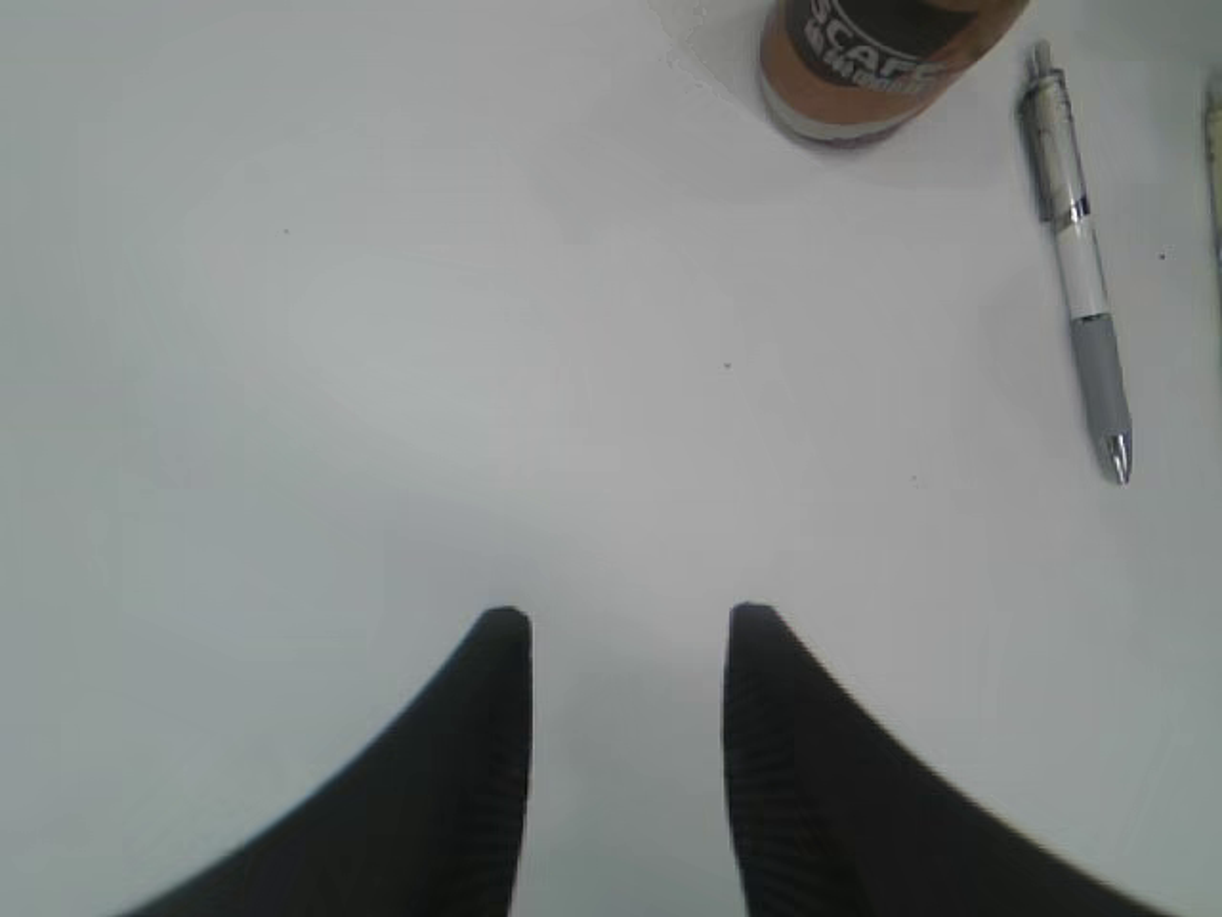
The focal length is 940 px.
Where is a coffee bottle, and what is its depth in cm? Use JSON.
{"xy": [850, 67], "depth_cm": 26.1}
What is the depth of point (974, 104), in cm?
32.2
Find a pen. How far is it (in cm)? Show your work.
Location: (1045, 113)
Endpoints: (1033, 49), (1119, 482)
Span in pixels = √((1119 - 1033)² + (482 - 49)²) = 441 px
True span ≈ 15.0 cm
Depth = focal length × true span / span in pixels = 940 × 15.0 / 441 = 32.0 cm
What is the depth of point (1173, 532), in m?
0.32
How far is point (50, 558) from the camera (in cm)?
27.9
